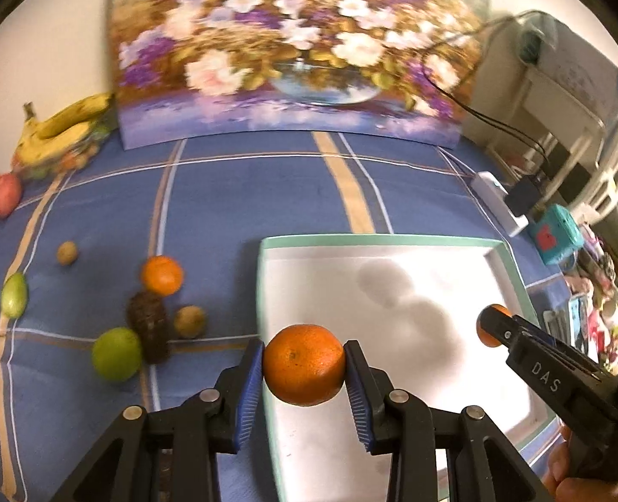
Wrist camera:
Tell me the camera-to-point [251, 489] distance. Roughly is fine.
about 12 cm
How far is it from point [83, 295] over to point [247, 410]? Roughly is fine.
about 23 cm
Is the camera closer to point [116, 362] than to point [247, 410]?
no
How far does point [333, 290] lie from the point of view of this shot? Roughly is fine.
about 22 cm
